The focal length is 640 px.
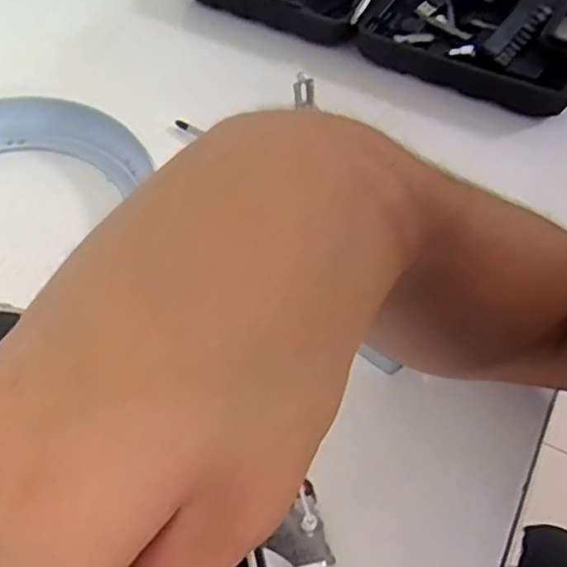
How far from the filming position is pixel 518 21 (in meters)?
0.52

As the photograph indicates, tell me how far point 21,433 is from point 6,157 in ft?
1.29

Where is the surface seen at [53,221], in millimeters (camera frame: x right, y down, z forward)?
(-163, -44, 431)

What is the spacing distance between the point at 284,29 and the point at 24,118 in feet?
0.75

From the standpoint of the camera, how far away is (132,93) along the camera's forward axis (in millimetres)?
527

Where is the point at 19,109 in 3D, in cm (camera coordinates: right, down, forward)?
(-19.5, -12.9, 44.8)

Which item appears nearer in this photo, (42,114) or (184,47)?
(42,114)

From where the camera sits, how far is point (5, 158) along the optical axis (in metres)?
0.46

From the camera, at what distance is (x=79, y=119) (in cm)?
45.0

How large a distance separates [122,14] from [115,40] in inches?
1.12

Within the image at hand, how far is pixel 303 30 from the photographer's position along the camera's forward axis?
534 millimetres

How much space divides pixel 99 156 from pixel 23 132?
0.06 m

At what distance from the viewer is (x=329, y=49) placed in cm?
52.5

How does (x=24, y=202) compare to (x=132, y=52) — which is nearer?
(x=24, y=202)

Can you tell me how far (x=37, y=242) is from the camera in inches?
16.70

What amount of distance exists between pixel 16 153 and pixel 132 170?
0.09m

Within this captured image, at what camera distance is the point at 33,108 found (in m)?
0.45

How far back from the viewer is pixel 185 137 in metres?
0.48

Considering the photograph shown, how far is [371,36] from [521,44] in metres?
0.11

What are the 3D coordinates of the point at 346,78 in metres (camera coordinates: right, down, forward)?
(0.045, -0.158, 0.506)
